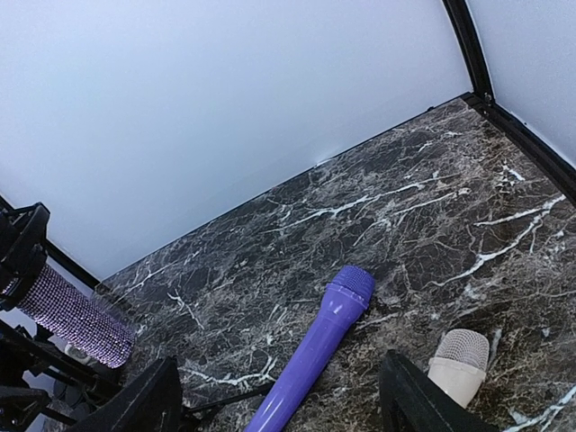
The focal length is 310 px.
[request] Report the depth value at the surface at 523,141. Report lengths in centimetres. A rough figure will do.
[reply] around 33 centimetres
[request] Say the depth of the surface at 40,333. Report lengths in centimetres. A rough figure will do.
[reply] around 41 centimetres
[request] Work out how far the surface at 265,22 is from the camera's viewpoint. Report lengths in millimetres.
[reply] around 436 millimetres
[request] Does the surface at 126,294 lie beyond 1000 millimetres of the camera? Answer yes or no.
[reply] no
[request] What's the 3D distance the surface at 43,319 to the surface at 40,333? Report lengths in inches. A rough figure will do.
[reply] around 16 inches
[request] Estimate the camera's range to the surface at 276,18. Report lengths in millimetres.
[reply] around 431 millimetres
